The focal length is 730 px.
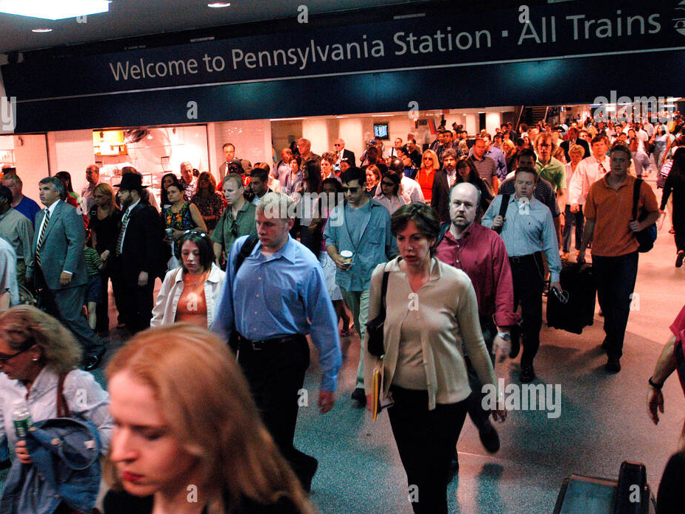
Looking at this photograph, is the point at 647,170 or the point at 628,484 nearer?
the point at 628,484

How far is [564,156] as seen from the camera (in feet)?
47.9

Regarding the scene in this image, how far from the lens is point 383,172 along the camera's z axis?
895cm

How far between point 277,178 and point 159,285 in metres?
3.53

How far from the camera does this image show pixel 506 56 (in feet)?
19.3

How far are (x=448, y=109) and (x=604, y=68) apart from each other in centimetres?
136

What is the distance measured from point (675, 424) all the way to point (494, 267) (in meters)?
1.76

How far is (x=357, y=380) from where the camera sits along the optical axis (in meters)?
5.41

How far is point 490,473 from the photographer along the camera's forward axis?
14.1ft

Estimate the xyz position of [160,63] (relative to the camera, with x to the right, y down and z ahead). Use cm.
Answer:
(-186, -198, 729)

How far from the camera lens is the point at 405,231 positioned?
3219mm

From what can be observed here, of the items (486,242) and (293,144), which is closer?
(486,242)

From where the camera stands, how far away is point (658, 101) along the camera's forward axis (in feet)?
19.1

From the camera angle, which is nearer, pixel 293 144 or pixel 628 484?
pixel 628 484

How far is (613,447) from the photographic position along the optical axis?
4576mm

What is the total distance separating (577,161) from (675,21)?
588cm

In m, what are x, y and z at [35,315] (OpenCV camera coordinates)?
(-1.14, 0.22, 2.65)

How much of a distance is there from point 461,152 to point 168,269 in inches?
277

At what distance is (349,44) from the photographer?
20.9 ft

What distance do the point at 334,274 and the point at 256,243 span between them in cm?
297

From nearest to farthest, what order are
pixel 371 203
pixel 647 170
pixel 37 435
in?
1. pixel 37 435
2. pixel 371 203
3. pixel 647 170

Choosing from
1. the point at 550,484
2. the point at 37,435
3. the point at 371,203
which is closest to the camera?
the point at 37,435

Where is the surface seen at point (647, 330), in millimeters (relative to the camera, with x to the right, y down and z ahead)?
(2881, 696, 7057)
